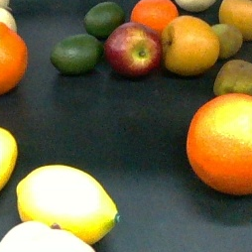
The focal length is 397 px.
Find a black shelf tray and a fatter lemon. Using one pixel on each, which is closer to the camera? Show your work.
Black shelf tray: pixel (151, 113), depth ~ 53.0 cm
Fatter lemon: pixel (64, 202), depth ~ 33.7 cm
Compare the depths: 33.7 < 53.0
Answer: fatter lemon
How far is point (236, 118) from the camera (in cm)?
37.2
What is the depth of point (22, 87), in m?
0.587
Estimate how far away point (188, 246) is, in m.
0.357
